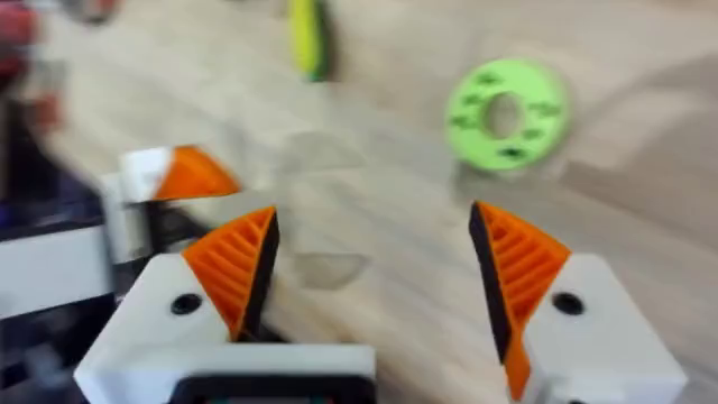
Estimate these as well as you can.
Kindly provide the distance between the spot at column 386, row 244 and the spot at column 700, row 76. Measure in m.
0.287 metres
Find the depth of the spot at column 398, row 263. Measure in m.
0.426 metres
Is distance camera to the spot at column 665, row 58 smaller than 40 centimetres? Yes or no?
yes
